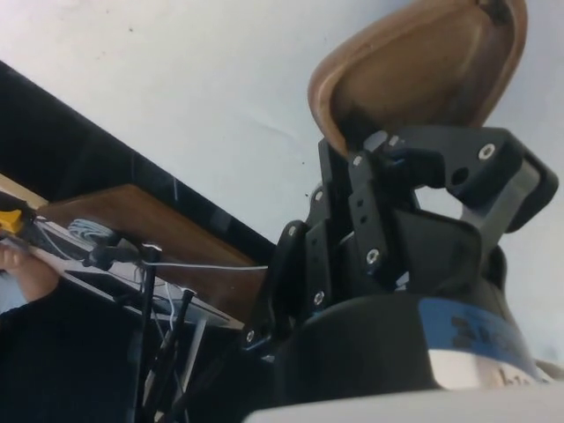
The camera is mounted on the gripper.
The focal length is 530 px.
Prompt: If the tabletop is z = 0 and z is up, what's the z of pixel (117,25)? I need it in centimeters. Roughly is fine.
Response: 0 cm

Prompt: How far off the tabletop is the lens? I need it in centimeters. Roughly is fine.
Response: 23 cm

